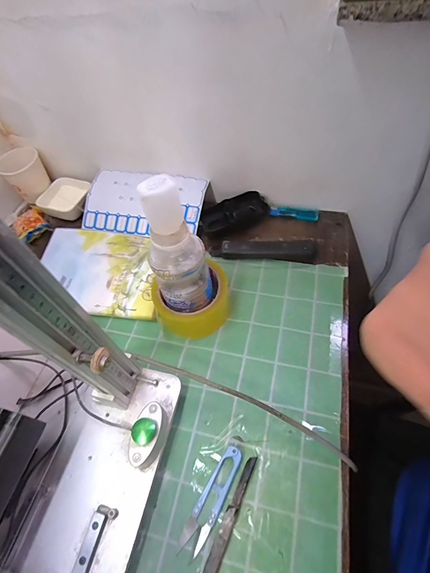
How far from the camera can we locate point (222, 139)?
18.17 inches

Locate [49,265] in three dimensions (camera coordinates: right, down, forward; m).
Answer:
(-0.255, -0.032, 0.479)

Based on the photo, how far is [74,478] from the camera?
1.028 feet

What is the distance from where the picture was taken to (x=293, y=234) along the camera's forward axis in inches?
19.42

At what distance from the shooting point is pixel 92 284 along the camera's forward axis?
0.453 m

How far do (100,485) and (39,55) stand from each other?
52.9 cm

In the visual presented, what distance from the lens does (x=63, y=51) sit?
0.404 m

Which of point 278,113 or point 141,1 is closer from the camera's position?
point 141,1

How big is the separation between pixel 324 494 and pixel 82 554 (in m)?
0.226

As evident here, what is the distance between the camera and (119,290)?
441mm

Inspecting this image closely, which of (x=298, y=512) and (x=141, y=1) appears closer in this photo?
(x=298, y=512)

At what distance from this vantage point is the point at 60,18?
37.3 centimetres

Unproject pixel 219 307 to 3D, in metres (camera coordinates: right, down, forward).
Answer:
(0.006, 0.025, 0.381)

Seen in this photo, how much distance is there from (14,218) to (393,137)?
2.061 ft

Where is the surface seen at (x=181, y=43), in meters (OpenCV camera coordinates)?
(-0.040, -0.285, 0.365)

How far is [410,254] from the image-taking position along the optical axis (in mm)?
536

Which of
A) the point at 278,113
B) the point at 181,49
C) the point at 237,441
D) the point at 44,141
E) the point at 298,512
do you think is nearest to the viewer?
the point at 298,512

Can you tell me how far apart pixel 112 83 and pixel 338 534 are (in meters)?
0.583

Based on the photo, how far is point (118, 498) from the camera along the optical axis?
0.299 m

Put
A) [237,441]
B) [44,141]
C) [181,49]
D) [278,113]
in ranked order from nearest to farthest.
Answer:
[237,441] < [181,49] < [278,113] < [44,141]

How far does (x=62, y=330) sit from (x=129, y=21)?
36.5 cm

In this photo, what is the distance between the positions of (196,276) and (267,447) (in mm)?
198

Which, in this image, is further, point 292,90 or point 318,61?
point 292,90
